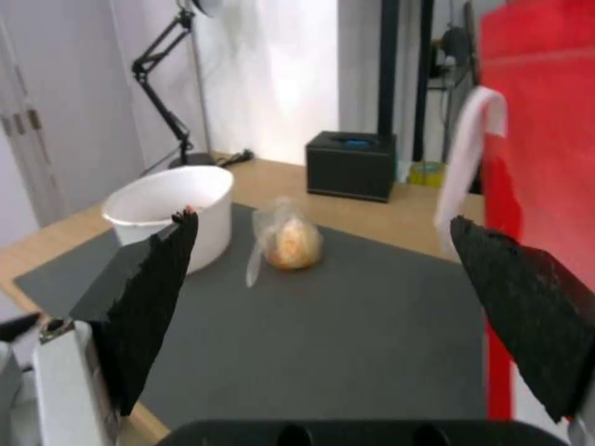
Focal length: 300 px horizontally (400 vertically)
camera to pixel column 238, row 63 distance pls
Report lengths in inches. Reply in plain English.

About 38.2 in.

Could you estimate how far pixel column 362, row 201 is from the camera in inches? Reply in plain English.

Looks like 28.1 in.

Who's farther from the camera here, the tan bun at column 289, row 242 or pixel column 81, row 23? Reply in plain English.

Pixel column 81, row 23, by depth.

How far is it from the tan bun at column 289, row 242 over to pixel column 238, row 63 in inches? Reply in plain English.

25.8 in

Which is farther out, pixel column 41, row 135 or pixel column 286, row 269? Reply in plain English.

It's pixel column 41, row 135.

